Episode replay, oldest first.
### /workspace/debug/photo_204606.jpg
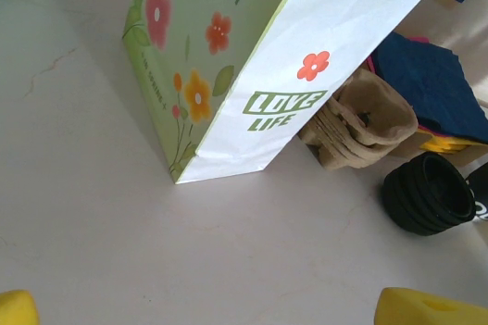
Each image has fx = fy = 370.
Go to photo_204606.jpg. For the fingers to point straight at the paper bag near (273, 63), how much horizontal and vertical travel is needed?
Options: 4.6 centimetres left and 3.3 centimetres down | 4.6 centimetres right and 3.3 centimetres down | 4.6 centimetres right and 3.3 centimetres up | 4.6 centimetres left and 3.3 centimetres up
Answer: 4.6 centimetres right and 3.3 centimetres up
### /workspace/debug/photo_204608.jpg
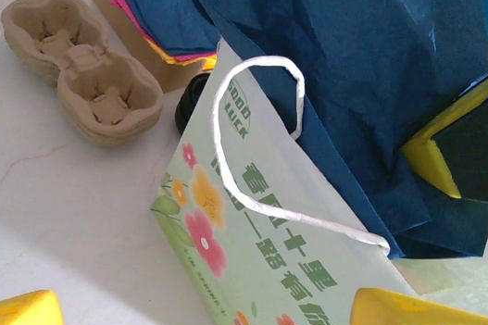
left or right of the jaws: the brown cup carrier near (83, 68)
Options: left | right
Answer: left
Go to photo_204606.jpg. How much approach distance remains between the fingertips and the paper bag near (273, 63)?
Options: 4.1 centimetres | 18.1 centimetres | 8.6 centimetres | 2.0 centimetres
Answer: 18.1 centimetres
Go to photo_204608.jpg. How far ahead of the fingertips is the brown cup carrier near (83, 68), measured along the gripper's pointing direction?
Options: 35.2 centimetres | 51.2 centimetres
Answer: 35.2 centimetres
